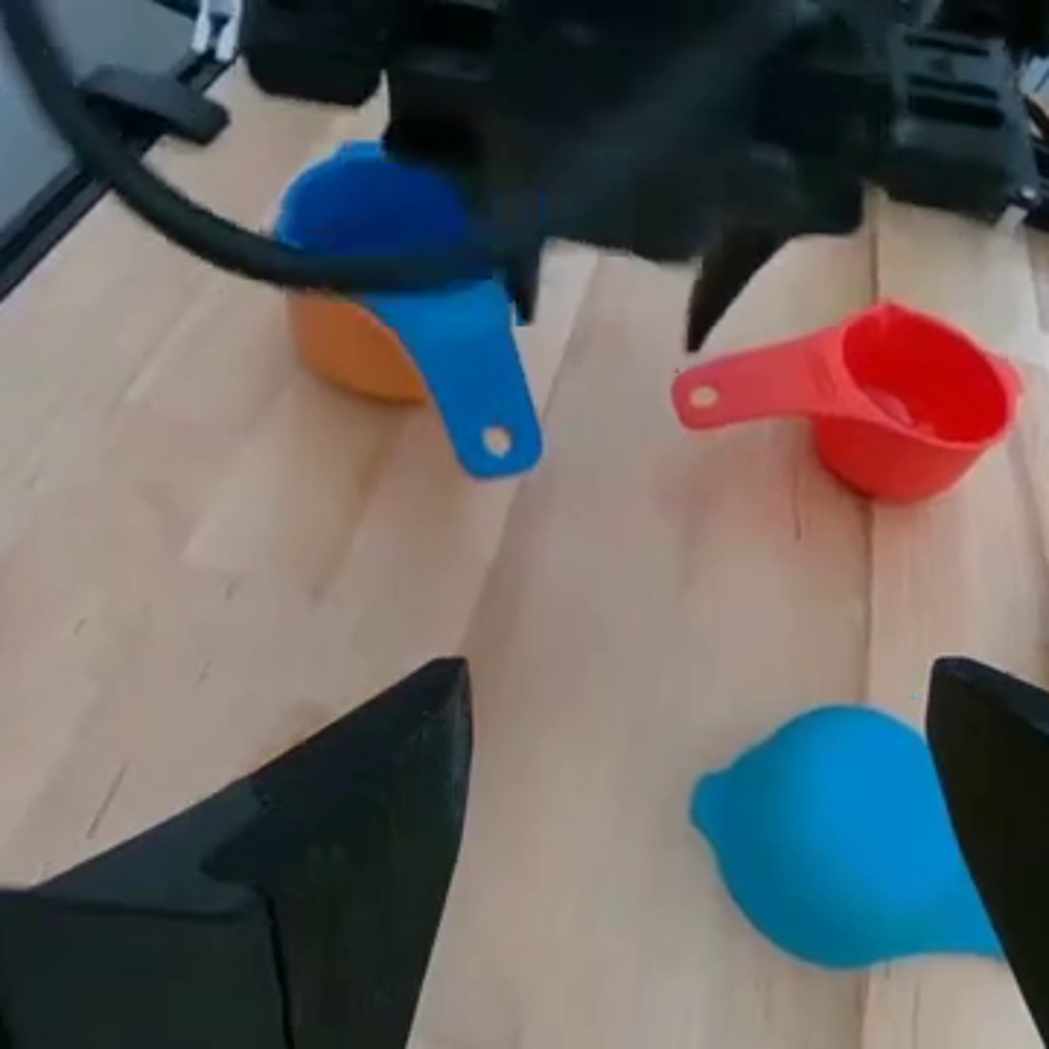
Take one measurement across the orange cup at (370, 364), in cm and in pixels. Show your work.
Physical size ≈ 5.7 cm
Opposite edges: (290, 304), (421, 402)
Size in the image = √((421 - 290)² + (402 - 304)²) = 164 px
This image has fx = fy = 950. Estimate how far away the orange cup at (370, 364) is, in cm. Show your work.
Depth = focal length · physical size / size in the image = 950 · 5.7 / 164 = 33.0 cm
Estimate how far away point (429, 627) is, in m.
0.304
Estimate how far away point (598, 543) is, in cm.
34.2
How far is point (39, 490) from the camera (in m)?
0.298
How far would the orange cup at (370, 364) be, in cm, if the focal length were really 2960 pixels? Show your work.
Depth = focal length · physical size / size in the image = 2960 · 5.7 / 164 = 102.9 cm
